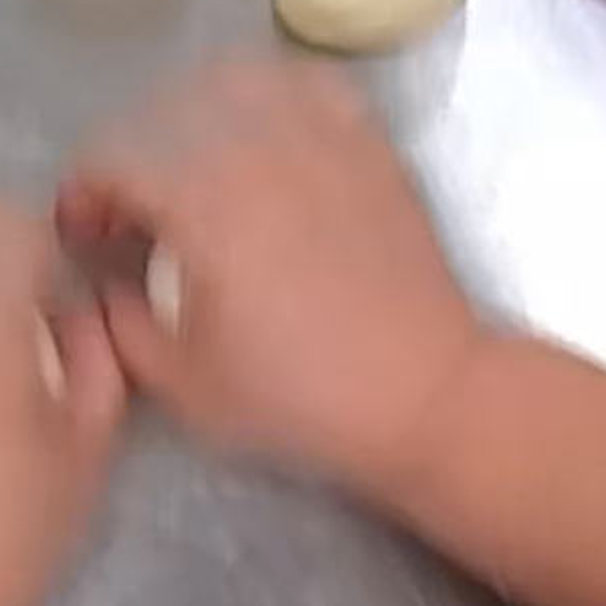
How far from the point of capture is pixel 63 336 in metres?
0.41

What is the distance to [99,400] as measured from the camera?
406mm

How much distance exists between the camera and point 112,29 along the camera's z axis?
46.2cm

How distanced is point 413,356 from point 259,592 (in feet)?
0.30

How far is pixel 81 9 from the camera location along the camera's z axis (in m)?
0.46

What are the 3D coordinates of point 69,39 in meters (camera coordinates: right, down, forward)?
(-0.073, -0.082, 0.461)

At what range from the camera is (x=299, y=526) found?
1.417ft

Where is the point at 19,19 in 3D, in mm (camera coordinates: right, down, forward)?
(-89, -89, 460)

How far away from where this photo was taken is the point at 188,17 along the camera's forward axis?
1.516ft

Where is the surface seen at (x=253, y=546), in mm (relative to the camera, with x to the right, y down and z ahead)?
(-14, 69, 429)

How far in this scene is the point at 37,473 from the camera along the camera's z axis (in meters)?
0.38

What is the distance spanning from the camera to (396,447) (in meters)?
0.38

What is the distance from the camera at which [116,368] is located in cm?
41.2

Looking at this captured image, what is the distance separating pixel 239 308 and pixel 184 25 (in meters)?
0.12

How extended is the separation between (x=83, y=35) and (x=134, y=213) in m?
0.09
